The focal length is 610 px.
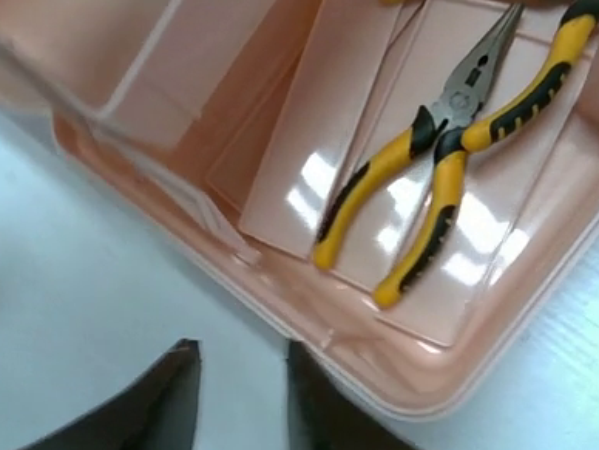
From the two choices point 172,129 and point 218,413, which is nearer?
point 172,129

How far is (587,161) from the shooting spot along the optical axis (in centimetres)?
30.0

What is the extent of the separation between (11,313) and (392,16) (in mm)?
299

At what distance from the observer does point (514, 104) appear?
28.6 cm

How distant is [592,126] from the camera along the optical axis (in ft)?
0.995

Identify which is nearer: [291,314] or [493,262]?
[291,314]

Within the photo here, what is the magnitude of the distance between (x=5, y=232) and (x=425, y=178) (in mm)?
282

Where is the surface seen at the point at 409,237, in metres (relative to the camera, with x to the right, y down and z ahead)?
(0.056, 0.007, 0.313)

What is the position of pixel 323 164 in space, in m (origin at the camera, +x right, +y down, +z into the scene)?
(0.013, -0.032, 0.332)

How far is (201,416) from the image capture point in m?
0.332

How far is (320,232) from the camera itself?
0.324 metres

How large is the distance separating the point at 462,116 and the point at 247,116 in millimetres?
119

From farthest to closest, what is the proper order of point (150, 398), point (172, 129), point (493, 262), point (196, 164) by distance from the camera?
1. point (196, 164)
2. point (493, 262)
3. point (172, 129)
4. point (150, 398)

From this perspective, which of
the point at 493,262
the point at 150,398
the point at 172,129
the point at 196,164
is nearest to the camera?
the point at 150,398

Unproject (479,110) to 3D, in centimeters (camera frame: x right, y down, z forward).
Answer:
(9.0, -5.7, 31.7)

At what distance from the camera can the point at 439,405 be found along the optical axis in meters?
0.193

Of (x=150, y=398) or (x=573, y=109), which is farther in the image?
(x=573, y=109)

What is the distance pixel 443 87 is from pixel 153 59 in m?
0.174

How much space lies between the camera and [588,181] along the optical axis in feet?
0.976

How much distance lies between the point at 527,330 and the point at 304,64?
184mm

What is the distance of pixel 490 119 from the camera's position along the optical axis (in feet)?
0.934

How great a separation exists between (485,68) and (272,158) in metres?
0.118

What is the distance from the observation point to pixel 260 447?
318mm
